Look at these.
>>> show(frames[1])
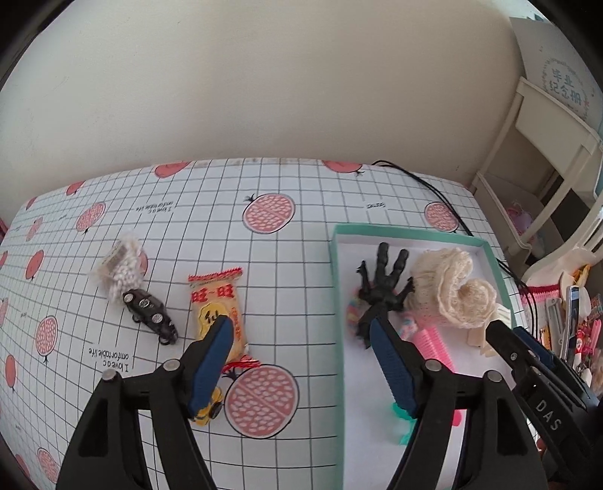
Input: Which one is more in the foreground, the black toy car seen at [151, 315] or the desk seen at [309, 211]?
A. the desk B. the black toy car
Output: B. the black toy car
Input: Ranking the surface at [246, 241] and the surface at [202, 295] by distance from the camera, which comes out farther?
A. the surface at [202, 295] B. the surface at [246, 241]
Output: B. the surface at [246, 241]
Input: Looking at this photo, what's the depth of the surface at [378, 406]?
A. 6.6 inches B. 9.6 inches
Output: A. 6.6 inches
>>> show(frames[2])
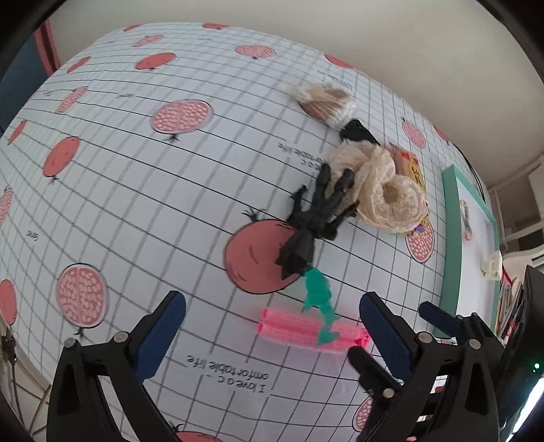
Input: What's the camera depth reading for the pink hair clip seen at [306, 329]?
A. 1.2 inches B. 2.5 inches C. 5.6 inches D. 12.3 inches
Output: C. 5.6 inches
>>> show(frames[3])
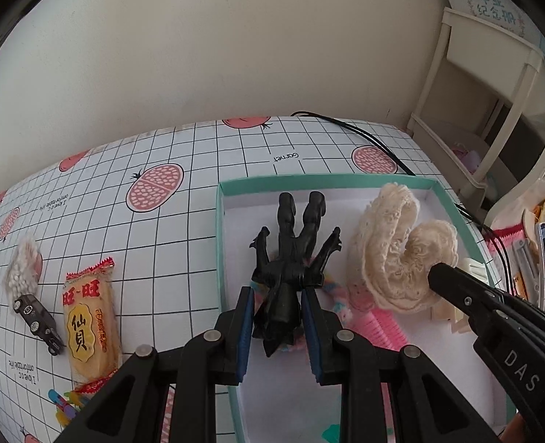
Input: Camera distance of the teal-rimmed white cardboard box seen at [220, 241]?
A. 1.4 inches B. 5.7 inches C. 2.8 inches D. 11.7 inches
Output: B. 5.7 inches
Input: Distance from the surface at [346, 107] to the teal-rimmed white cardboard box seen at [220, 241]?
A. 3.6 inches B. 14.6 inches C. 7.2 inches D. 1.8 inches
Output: B. 14.6 inches
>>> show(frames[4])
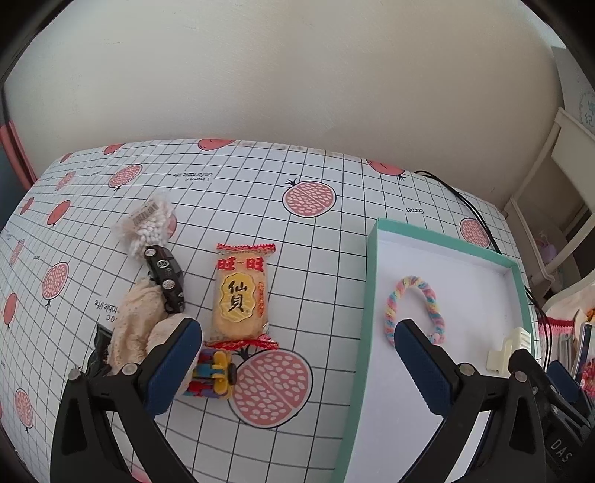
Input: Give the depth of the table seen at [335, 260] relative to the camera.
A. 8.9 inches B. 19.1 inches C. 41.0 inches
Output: A. 8.9 inches
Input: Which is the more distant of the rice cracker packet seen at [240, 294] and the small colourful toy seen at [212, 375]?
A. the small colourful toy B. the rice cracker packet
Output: B. the rice cracker packet
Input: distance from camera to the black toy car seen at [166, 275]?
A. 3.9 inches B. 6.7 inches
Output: B. 6.7 inches
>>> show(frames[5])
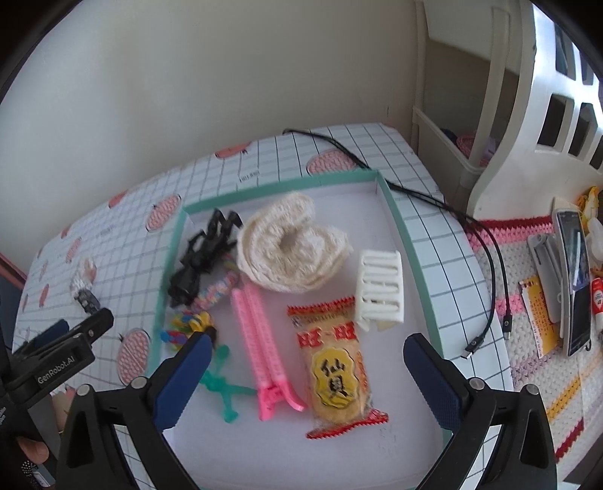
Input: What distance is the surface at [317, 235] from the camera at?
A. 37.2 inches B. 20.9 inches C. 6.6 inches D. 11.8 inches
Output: C. 6.6 inches
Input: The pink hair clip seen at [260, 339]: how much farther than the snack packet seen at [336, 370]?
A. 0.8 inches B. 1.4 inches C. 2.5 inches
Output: A. 0.8 inches
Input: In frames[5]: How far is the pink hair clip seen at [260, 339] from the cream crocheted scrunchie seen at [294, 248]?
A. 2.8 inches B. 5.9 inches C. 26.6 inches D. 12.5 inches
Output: A. 2.8 inches
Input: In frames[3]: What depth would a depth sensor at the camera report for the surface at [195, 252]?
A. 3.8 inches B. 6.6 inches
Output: B. 6.6 inches
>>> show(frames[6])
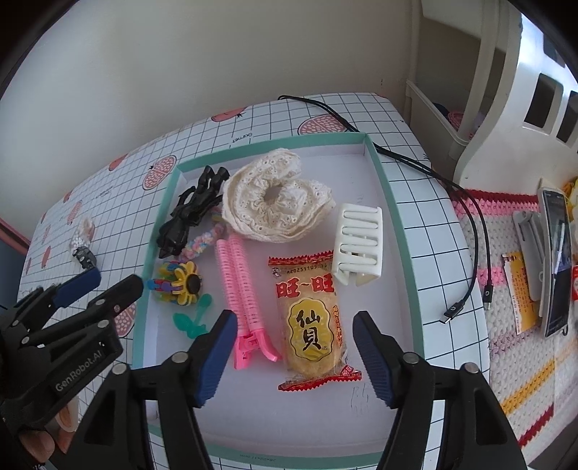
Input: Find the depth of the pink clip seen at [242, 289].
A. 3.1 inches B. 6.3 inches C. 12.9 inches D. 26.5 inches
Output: B. 6.3 inches
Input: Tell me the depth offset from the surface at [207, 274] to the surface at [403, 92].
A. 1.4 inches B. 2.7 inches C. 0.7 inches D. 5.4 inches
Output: D. 5.4 inches
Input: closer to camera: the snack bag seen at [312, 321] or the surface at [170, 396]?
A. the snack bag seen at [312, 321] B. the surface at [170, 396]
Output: B. the surface at [170, 396]
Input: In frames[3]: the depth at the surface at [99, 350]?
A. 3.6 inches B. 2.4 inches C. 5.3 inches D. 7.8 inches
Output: A. 3.6 inches
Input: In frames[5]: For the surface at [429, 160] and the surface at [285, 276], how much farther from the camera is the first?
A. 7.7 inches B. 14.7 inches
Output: A. 7.7 inches
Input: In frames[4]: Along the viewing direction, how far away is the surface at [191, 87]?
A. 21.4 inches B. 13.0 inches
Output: B. 13.0 inches
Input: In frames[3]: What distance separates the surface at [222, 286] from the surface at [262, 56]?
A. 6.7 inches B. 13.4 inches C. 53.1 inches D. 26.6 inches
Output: B. 13.4 inches
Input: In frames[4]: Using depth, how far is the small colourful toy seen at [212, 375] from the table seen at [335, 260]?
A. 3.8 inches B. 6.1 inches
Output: B. 6.1 inches
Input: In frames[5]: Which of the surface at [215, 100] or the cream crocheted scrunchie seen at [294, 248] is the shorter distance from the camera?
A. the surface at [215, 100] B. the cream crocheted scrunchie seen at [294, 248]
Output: B. the cream crocheted scrunchie seen at [294, 248]
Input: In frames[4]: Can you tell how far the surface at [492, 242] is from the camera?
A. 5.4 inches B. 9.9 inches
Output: B. 9.9 inches
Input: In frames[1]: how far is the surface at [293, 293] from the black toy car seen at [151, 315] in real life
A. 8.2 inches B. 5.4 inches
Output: B. 5.4 inches
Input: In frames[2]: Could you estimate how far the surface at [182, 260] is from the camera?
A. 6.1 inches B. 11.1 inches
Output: A. 6.1 inches
